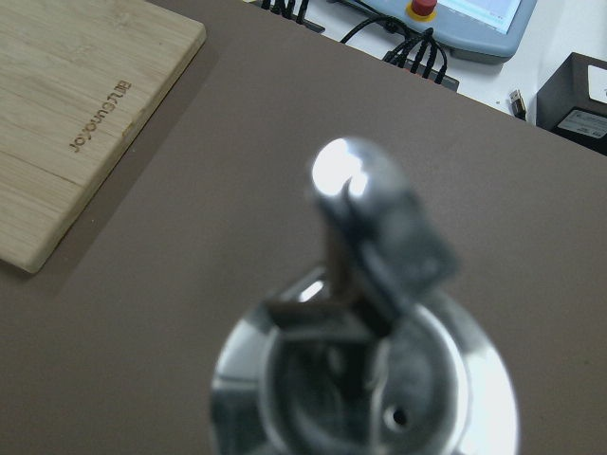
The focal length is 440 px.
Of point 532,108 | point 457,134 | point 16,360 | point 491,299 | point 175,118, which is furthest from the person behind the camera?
point 532,108

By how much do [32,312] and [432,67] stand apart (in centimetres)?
44.6

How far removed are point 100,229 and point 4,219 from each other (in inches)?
2.27

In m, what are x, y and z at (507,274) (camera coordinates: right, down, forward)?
(0.151, 0.036, 0.326)

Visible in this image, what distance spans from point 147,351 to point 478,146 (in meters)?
0.30

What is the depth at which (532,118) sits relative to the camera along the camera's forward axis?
519mm

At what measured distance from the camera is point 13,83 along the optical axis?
32.8 centimetres

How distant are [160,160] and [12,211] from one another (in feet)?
0.34

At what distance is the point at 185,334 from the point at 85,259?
0.284 ft

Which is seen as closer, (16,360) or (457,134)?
(16,360)

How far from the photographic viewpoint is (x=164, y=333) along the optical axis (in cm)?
28.4

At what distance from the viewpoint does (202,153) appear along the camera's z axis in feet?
1.12

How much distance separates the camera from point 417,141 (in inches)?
14.41

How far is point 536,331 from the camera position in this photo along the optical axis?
1.020 ft

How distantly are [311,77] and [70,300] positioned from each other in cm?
25.7

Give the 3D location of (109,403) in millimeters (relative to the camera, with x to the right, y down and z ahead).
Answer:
(-118, 107, 264)

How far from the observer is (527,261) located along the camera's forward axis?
1.090 feet

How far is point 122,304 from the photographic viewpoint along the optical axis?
28.9 cm

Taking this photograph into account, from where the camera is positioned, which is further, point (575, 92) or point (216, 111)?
point (575, 92)

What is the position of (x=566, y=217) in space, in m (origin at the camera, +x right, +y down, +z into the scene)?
(0.210, -0.007, 0.351)

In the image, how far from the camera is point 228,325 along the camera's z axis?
0.953ft

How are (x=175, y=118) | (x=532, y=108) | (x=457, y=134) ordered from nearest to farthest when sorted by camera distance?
(x=175, y=118) < (x=457, y=134) < (x=532, y=108)
